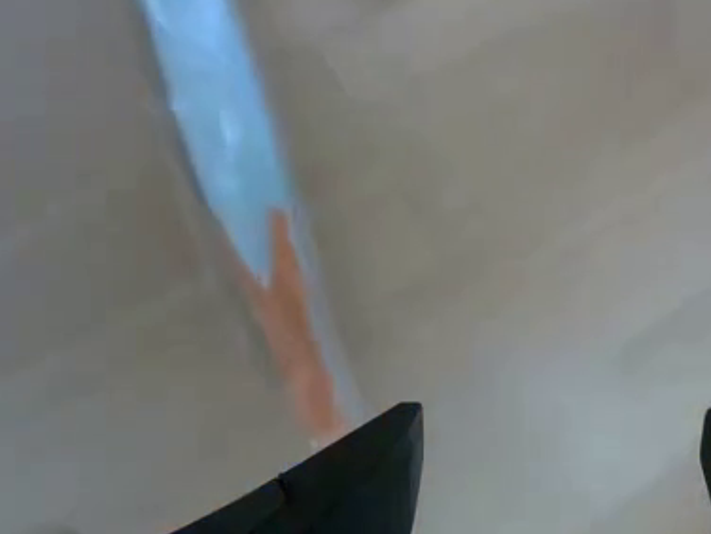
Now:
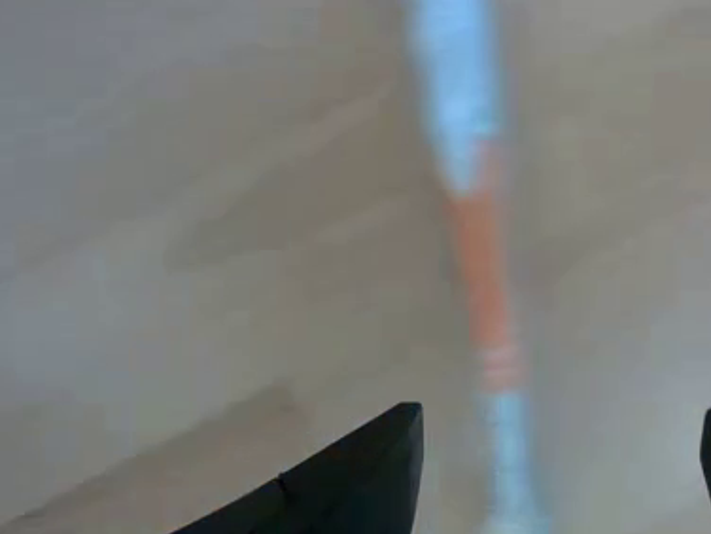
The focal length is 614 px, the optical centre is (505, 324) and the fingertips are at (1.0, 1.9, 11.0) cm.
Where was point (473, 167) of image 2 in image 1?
[272, 243]
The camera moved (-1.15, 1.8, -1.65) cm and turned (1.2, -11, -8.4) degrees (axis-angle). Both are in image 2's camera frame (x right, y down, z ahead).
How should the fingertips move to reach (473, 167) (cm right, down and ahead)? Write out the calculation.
Match in image 1: (272, 243)
Lens distortion: small
Without the rotation = (272, 243) rotated by (-1.2, 11, 8.4) degrees = (412, 237)
Shift in y = 237 - 167 = 70 px
Pixels from centre = 237 - 324 = -87 px
Depth = (focal length · move down - pixels from centre · move ahead) / shift = (614 · 1.8 - (-87) · (-1.65)) / 70 = (1105.2 - 143.55) / 70 = 961.65 / 70 = 13.7 cm
Right of the camera = (x - centre x) · depth / focal length = (473 - 505) · 13.7 / 614 = -0.7 cm
Down from the camera = (y - centre y) · depth / focal length = (167 - 324) · 13.7 / 614 = -3.5 cm
From the fingertips = (right, down, depth) - fingertips = (-0.7, -3.5, 13.7) - (1.0, 1.9, 11.0) = (-1.7, -5.4, 2.7) cm
Between the fingers? no
